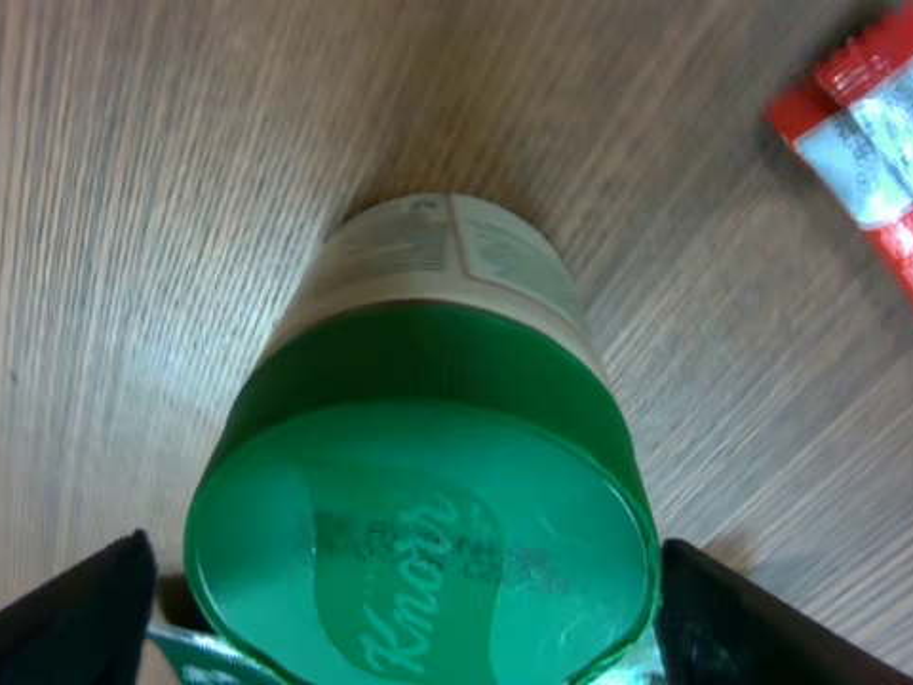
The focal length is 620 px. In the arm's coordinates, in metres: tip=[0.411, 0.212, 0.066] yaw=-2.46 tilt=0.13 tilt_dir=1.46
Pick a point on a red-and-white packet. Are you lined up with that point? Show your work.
Red-and-white packet: at (896, 124)
Where the gripper would land: (402, 567)
Error right in the image ≈ 0.090 m
Error up in the image ≈ 0.056 m
Image right, in the arm's axes = (cos(yaw), sin(yaw)) = (cos(-2.46), sin(-2.46)) = (-0.777, -0.630)
Image up, in the arm's axes = (-sin(yaw), cos(yaw)) = (0.630, -0.777)
Move = error right · image right + error up · image up = 0.090 · (-0.777, -0.630) + 0.056 · (0.630, -0.777) = (-0.035, -0.100) m
Goal = tip + move = (0.411, 0.212) + (-0.035, -0.100) = (0.376, 0.112) m
Length of the move = √((-0.035)² + (-0.100)²) = 0.106 m
Lined up (within 0.02 m)? 0.106 ≥ 0.02, so no
